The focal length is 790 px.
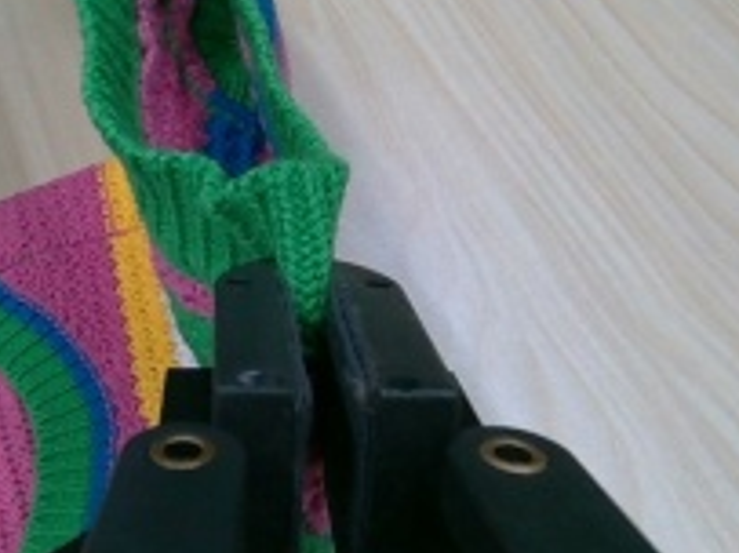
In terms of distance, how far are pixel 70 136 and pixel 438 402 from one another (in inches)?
9.21

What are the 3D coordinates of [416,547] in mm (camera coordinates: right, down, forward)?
(4, 26, 78)

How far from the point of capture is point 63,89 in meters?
0.28

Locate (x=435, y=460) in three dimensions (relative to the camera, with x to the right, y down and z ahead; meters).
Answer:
(0.006, 0.017, 0.076)

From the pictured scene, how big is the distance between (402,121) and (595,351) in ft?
0.33

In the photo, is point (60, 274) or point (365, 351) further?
point (60, 274)

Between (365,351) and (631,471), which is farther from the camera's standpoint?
(631,471)

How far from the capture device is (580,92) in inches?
11.97

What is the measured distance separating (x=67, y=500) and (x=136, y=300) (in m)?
0.06

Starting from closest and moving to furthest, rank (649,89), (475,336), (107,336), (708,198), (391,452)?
(391,452) < (107,336) < (475,336) < (708,198) < (649,89)

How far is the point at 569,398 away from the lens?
0.805 ft

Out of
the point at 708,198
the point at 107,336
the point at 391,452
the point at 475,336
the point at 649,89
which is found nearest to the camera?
the point at 391,452

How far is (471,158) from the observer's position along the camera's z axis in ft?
0.93

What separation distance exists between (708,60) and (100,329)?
24.2 centimetres

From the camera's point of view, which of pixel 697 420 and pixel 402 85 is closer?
pixel 697 420

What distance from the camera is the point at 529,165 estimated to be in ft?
0.94

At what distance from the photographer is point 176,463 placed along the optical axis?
0.213ft

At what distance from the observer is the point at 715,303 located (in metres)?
0.27

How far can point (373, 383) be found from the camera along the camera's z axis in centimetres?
7.6

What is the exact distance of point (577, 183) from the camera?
0.28 m

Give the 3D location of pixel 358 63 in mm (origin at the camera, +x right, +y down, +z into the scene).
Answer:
(-5, -80, 300)

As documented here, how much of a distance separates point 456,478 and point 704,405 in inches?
7.94
